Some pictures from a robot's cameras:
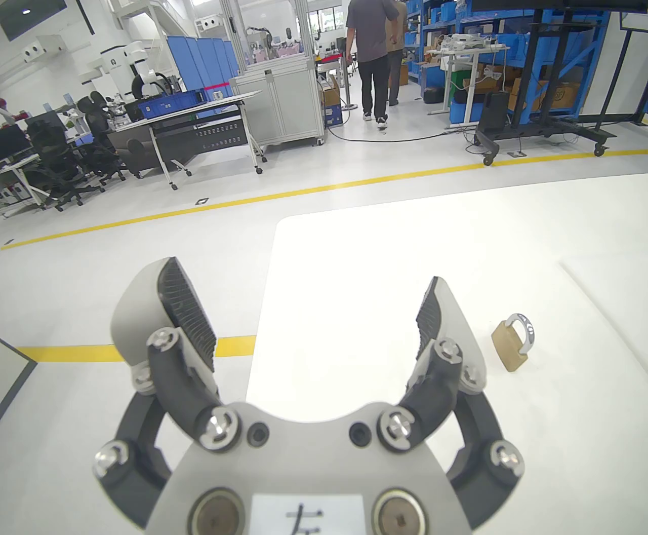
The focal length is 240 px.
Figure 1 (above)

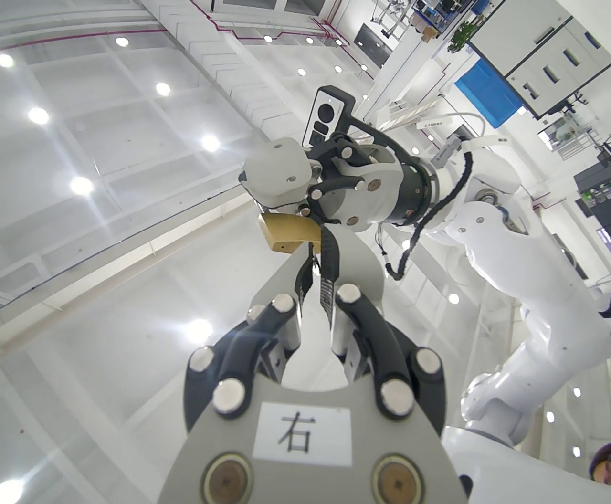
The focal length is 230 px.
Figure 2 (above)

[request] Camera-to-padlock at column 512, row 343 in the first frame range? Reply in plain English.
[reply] 0.24 metres from the camera.
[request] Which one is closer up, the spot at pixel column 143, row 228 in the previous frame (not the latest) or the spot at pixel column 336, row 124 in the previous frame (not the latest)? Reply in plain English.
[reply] Closer: the spot at pixel column 143, row 228 in the previous frame (not the latest)
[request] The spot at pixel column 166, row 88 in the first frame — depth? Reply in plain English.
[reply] Close to 3.10 metres.
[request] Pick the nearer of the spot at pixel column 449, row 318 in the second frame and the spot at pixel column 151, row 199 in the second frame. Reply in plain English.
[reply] Should be the spot at pixel column 151, row 199 in the second frame.
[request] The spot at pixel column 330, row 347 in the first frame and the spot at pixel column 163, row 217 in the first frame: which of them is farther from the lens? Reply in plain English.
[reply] The spot at pixel column 163, row 217 in the first frame is deeper.
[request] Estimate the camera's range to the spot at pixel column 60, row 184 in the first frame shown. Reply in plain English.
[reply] The spot at pixel column 60, row 184 in the first frame shown sits about 3.23 metres away.
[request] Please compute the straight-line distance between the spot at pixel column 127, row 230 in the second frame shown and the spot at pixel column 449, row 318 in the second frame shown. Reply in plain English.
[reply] Best guess: 4.96 metres.
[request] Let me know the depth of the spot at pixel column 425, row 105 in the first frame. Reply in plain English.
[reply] Looks like 3.59 metres.
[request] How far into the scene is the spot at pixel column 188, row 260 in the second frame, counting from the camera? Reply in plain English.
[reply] Roughly 2.61 metres from the viewpoint.
